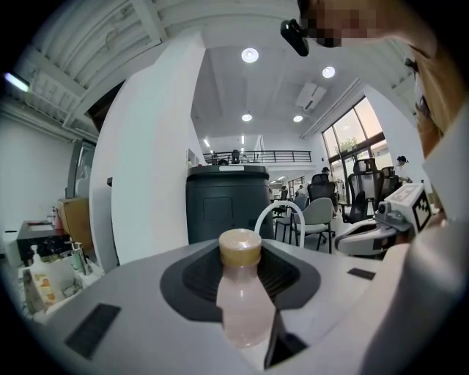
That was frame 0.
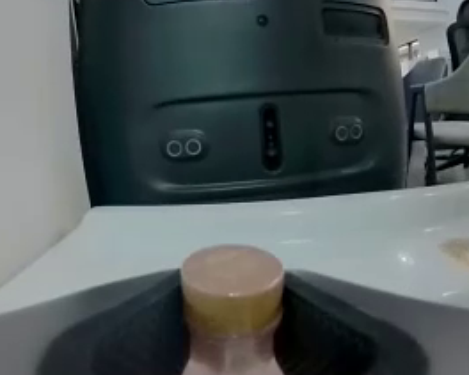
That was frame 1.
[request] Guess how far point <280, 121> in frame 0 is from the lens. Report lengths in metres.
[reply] 5.17 meters.
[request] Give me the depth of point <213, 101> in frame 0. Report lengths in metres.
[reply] 4.12 meters.
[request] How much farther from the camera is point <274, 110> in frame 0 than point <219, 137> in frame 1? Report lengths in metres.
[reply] 4.21 meters.
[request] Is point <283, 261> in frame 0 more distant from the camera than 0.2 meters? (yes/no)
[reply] No.
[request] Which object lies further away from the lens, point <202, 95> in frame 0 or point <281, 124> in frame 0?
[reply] Point <281, 124> in frame 0.
